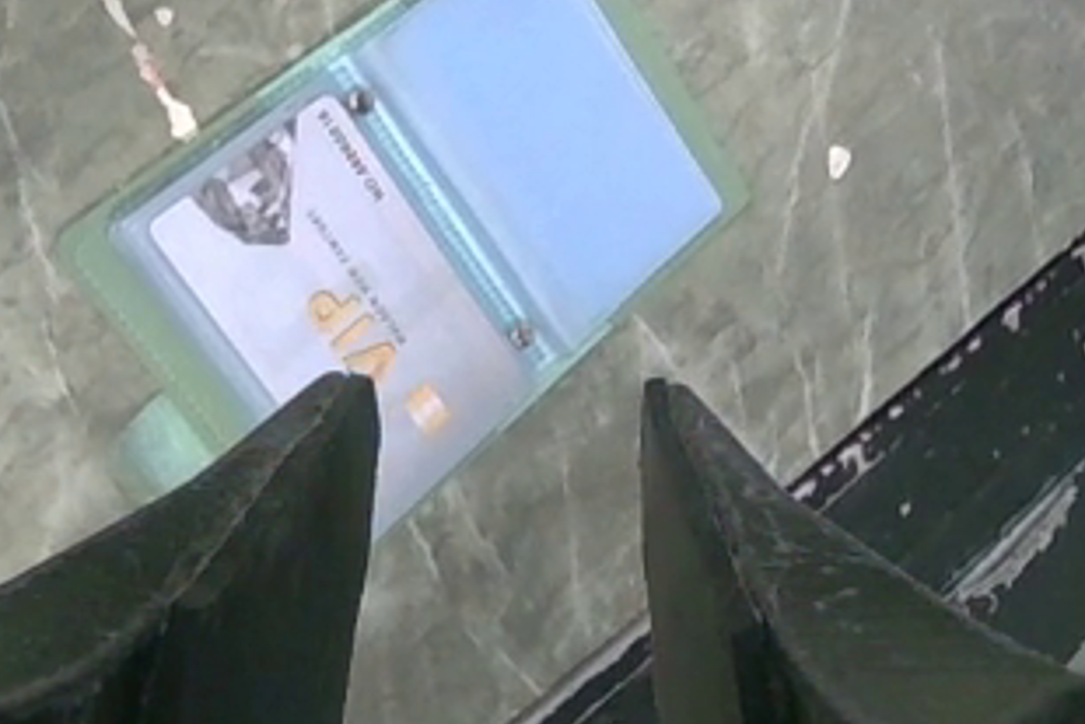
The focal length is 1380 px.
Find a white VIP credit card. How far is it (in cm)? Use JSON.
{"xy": [295, 239], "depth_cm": 31.4}
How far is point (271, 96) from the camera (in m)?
0.322
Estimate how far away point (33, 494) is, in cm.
29.3
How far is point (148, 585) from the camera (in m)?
0.087
